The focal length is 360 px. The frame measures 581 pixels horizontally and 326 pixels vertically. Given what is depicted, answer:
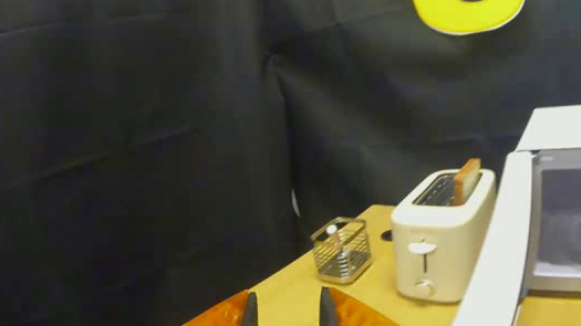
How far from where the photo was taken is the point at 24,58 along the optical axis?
0.59m

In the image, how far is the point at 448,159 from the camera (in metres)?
0.80

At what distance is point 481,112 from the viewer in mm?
719

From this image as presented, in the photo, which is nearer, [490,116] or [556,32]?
[556,32]

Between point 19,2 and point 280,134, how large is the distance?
2.694 ft

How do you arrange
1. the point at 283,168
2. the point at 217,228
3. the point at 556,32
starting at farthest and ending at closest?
the point at 283,168, the point at 217,228, the point at 556,32

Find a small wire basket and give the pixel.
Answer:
(341, 250)

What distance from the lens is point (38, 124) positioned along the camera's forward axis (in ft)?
2.05

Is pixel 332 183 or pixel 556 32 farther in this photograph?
pixel 332 183

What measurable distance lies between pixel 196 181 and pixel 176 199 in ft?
0.24

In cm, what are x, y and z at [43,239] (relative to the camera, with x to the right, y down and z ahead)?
(-52.8, 19.4, 63.3)

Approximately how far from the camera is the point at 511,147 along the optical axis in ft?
2.27

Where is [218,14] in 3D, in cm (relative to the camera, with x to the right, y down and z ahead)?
(-19.7, -46.3, 90.0)

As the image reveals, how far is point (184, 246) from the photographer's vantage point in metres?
0.86

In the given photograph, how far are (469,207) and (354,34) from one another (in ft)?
2.07

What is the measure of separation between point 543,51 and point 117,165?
966 millimetres

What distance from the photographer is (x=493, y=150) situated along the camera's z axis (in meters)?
0.72

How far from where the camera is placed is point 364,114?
36.11 inches

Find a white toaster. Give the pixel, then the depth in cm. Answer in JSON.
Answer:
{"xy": [442, 235], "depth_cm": 41.4}
